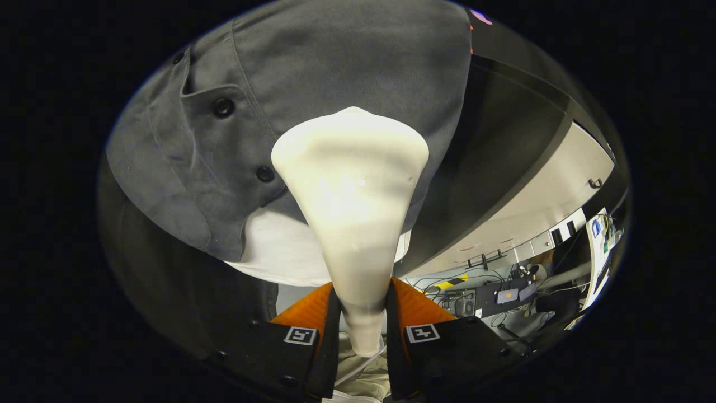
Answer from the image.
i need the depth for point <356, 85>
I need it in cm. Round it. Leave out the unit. 9
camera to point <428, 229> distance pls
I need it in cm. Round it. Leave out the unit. 30
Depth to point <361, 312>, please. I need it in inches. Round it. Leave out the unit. 4
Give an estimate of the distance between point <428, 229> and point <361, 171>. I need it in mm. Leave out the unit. 238
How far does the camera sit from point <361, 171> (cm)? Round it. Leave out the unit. 11
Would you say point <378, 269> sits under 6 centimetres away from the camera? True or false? false
